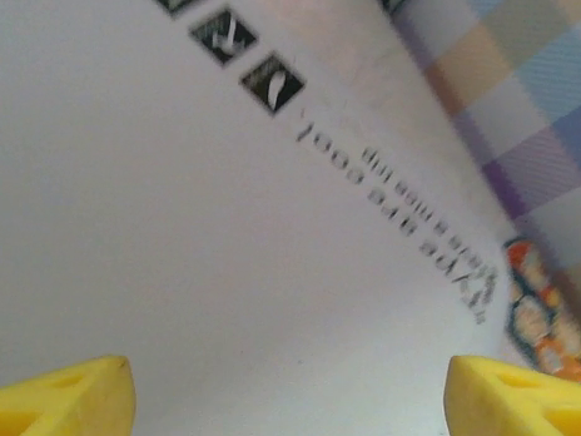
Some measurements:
(1) Point column 248, row 295 and point column 155, row 178: distance (cm)? Answer in JSON.
Solution: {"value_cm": 5.1}
(2) Quick one: depth of point column 248, row 295 (cm)? Answer in JSON.
Solution: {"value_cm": 16.8}
(3) Depth estimate for point column 155, row 178, please. (in cm) Answer in JSON.
Solution: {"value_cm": 16.9}
(4) Report the point-to-point distance between the plate at column 544, row 315 and point column 527, row 87. (in cm) Answer in JSON.
Solution: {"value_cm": 29.7}
(5) What's the as-the-crow-flies distance from point column 222, row 186 to the white shell at column 143, row 208 (cm)? Answer in JSON.
Solution: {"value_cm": 3.0}
(6) What's the distance from my viewpoint to the plate at column 544, row 315 (cm)? Answer in JSON.
Solution: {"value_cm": 58.3}
